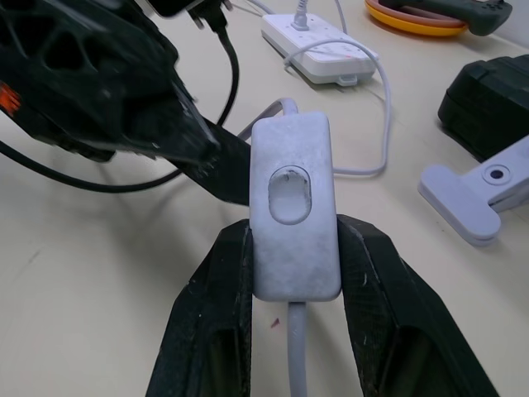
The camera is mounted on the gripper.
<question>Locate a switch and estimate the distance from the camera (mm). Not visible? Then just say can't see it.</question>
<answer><293, 217>, 91 mm</answer>
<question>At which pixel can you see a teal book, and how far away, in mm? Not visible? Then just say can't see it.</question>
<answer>can't see it</answer>
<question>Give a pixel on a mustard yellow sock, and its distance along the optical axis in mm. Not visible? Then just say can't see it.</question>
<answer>can't see it</answer>
